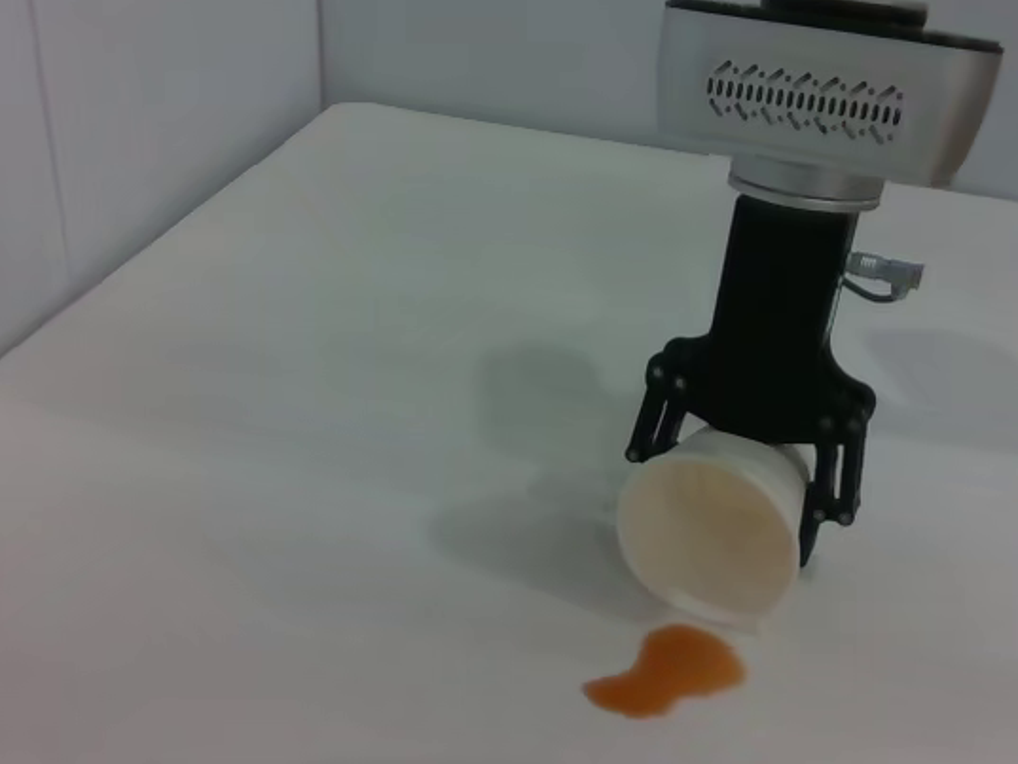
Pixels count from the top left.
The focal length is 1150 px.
Ignore everything else; how wide is the tipped white paper cup near (715, 529)? Tell me briefly.
Answer: The breadth of the tipped white paper cup near (715, 529) is about 70 millimeters.
